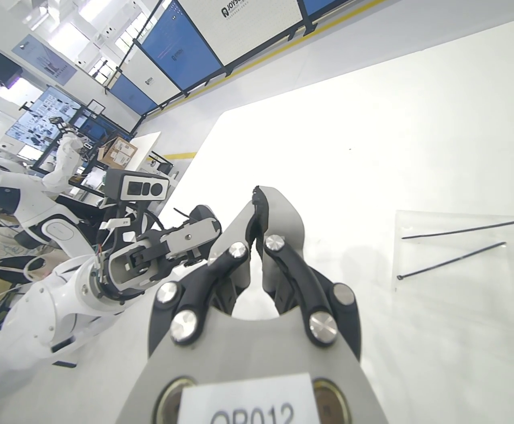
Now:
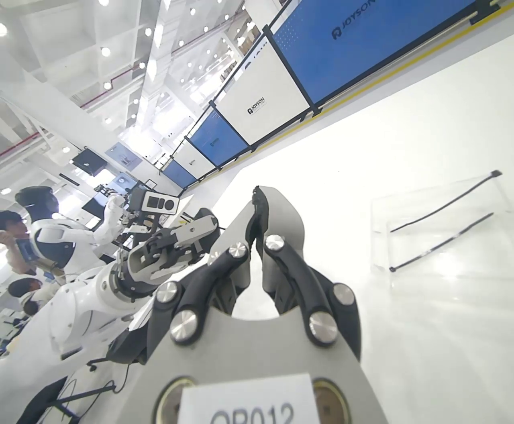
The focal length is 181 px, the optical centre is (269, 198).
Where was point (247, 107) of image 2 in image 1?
[221, 5]
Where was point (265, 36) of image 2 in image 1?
out of view
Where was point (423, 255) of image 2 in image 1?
[429, 268]
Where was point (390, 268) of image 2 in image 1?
[398, 276]
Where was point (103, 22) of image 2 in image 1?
out of view
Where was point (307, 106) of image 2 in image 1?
[300, 17]
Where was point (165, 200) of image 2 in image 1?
[151, 185]
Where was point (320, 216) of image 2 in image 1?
[326, 201]
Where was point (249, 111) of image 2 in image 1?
[224, 11]
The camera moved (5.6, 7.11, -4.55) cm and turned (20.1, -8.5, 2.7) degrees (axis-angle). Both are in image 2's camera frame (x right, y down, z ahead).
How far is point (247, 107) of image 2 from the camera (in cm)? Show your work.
Same point in image 1: (221, 5)
Lens distortion: small
Without the rotation = (221, 5) rotated by (-20.1, 8.5, -2.7) degrees = (251, 111)
Disparity in x = 251 - 247 = 4 px, too small to triangulate
Depth ≈ 236.4 cm
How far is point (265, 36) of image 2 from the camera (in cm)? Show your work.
Same point in image 1: out of view, so can't triangulate
Depth ≈ 170.4 cm
